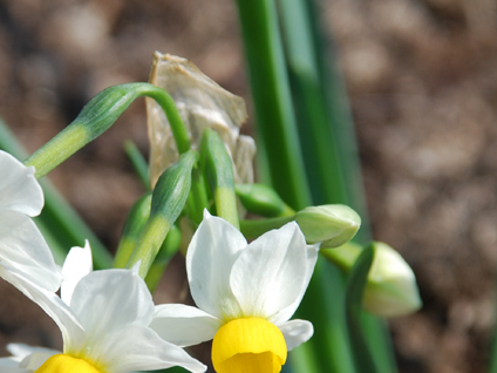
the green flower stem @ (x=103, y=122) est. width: 4 mm
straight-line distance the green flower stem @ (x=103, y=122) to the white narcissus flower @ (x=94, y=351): 28 mm
